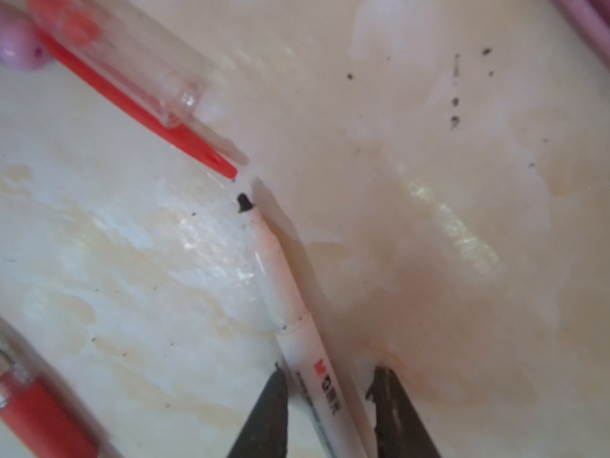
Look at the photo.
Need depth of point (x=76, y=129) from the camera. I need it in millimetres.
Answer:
85 mm
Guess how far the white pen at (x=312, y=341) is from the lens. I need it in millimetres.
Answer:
94 mm
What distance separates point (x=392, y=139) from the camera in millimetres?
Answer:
76 mm
